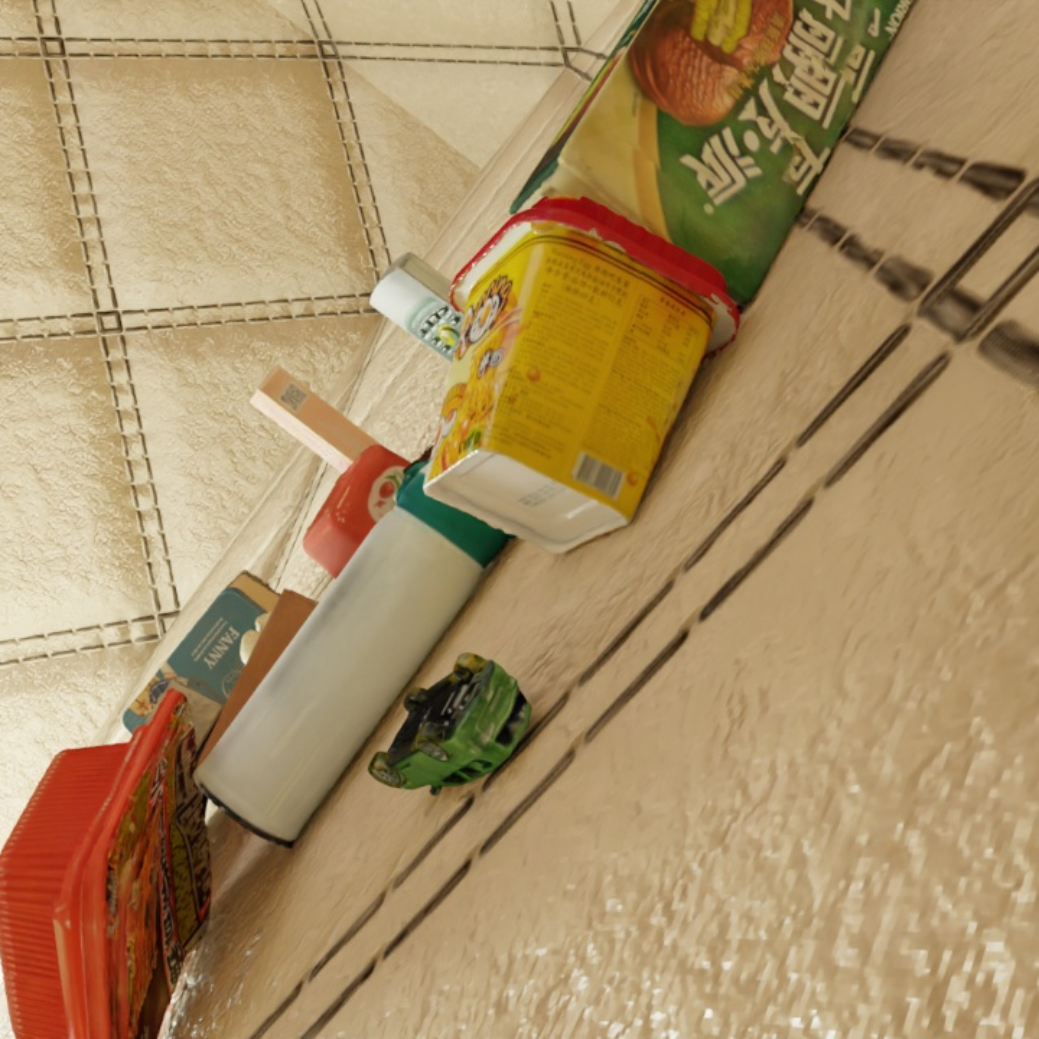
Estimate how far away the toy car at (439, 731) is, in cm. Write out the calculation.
Opposite edges: (380, 783), (516, 679)
Actual span ≈ 6.9 cm
Apparent span = sqrt((516 - 380)^2 + (783 - 679)^2) = 171 px
Focal length ≈ 1320 px
Distance from the camera = focal length * actual span / apparent span = 1320 * 6.9 / 171 = 53.3 cm
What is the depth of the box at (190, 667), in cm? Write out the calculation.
Opposite edges: (255, 575), (130, 731)
Actual span ≈ 16.5 cm
Apparent span = sqrt((255 - 130)^2 + (731 - 575)^2) = 200 px
Distance from the camera = focal length * actual span / apparent span = 1320 * 16.5 / 200 = 108.9 cm
